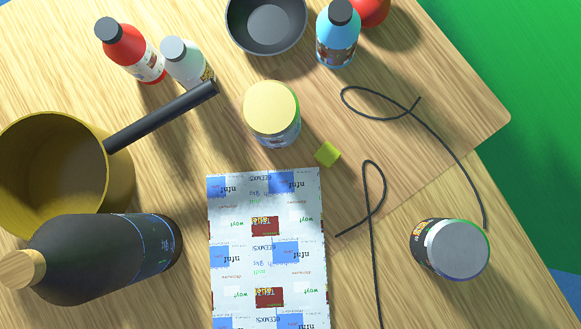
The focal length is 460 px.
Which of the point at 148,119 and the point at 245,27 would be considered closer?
the point at 148,119

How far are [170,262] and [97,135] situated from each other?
0.644ft

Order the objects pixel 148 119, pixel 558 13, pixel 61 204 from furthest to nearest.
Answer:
pixel 558 13 → pixel 61 204 → pixel 148 119

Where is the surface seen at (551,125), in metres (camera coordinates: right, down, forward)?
(0.546, -0.082, 0.955)

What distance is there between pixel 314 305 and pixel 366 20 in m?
0.405

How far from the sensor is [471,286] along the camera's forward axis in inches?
25.24

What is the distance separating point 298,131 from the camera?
2.107 feet

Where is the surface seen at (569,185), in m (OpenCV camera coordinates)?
(0.617, 0.046, 1.011)

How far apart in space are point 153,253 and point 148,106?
249 millimetres

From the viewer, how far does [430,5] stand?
118.1 centimetres

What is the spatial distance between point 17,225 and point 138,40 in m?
0.295

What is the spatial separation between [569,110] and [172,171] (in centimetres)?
74.4

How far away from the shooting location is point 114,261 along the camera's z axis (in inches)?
17.22

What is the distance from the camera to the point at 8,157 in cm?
63.4

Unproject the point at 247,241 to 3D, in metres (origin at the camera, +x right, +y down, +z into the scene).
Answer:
(-0.061, 0.110, 0.651)

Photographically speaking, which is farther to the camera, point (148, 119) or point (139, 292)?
point (139, 292)

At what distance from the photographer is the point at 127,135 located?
58.4 centimetres

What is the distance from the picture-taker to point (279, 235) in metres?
0.650

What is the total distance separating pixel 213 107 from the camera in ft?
2.252

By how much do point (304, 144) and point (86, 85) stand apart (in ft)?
1.136

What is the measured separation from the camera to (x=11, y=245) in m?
0.680

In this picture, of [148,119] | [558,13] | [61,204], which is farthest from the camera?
[558,13]

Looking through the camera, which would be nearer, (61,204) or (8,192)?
(8,192)
